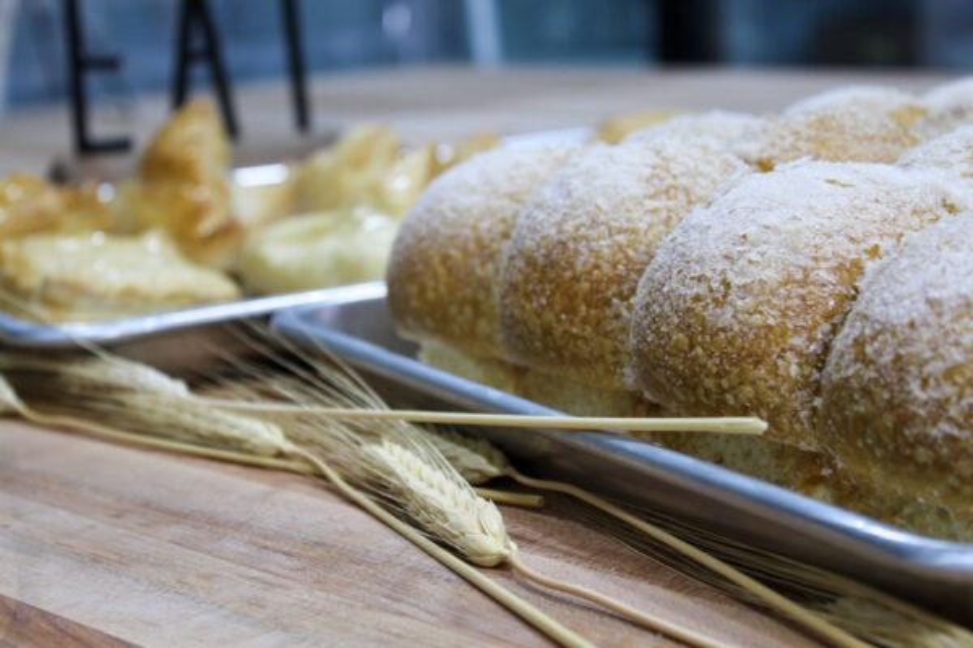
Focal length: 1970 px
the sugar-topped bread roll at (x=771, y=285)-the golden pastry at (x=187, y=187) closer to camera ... the sugar-topped bread roll
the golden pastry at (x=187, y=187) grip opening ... 6.3 cm
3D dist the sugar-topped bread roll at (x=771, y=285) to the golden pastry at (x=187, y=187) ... 40.7 cm
